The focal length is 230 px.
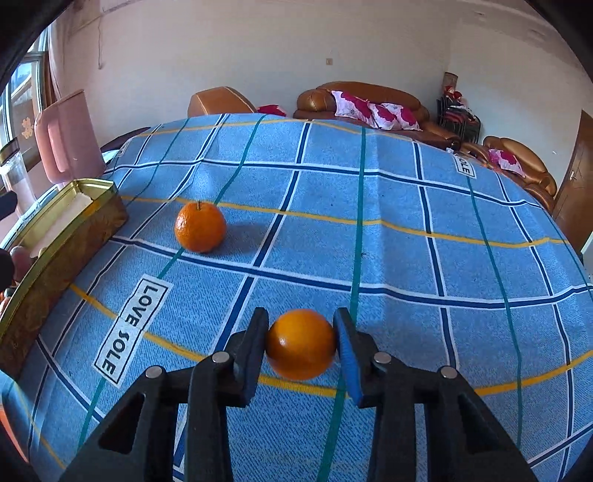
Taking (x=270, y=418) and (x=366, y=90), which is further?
(x=366, y=90)

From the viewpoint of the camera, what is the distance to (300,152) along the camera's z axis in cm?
26.9

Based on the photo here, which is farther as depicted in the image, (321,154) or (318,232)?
(321,154)

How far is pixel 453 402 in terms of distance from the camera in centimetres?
4.8

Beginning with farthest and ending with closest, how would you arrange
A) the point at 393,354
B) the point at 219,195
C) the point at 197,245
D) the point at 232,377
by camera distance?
the point at 219,195 > the point at 197,245 > the point at 393,354 > the point at 232,377

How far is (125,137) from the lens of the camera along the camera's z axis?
1.466 metres

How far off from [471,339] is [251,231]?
21.3cm

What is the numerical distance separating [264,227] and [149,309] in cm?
12.6

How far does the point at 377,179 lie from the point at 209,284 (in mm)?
211

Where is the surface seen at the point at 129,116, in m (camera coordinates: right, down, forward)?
(-1.731, -1.412, 1.502)

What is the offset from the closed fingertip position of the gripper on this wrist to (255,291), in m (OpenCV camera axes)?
(-0.032, -0.010, 0.032)

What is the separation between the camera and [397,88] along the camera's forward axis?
7.949ft

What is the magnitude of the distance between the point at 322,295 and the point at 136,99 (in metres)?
2.605

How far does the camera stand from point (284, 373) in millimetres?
99

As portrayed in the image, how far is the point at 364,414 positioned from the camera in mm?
100

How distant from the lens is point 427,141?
2.069m

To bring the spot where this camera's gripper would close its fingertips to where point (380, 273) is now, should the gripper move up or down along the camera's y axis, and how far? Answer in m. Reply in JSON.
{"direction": "up", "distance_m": 0.022}

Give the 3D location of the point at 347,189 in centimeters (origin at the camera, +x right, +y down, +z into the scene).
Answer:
(5.4, -7.4, 24.7)

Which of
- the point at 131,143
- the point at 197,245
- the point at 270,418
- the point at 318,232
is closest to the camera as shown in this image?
the point at 270,418

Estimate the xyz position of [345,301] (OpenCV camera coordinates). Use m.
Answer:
(0.033, 0.033, 0.156)

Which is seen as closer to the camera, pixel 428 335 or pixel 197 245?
pixel 428 335

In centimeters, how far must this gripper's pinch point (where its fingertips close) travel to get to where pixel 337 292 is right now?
4.3

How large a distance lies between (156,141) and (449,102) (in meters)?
3.958

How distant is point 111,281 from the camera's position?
15.8 centimetres

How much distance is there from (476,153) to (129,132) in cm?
406.7

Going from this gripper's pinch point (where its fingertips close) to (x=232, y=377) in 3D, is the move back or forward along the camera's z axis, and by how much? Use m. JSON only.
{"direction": "back", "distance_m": 0.059}

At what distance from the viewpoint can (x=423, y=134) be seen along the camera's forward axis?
84.33 inches
